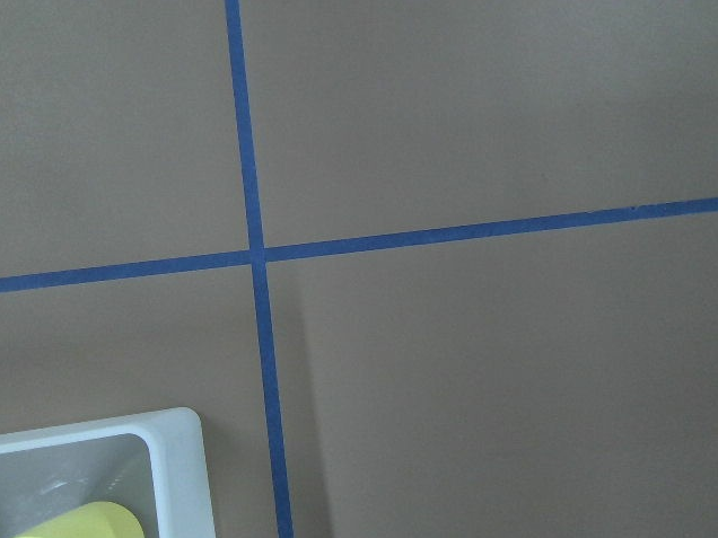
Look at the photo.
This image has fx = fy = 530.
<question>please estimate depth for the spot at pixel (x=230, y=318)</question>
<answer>14.1 inches</answer>
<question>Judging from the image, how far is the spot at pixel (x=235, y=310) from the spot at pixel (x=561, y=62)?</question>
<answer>11.4 inches</answer>
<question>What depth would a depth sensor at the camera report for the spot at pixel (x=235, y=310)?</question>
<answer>14.1 inches</answer>
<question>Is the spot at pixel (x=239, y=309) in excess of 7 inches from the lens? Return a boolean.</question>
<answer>True</answer>
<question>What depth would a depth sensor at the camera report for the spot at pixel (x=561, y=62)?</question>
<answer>14.7 inches</answer>
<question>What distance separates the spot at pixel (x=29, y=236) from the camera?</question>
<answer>14.1 inches</answer>
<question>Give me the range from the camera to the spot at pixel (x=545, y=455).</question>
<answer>14.0 inches</answer>
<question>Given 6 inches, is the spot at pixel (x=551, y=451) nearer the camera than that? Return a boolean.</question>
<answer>False</answer>
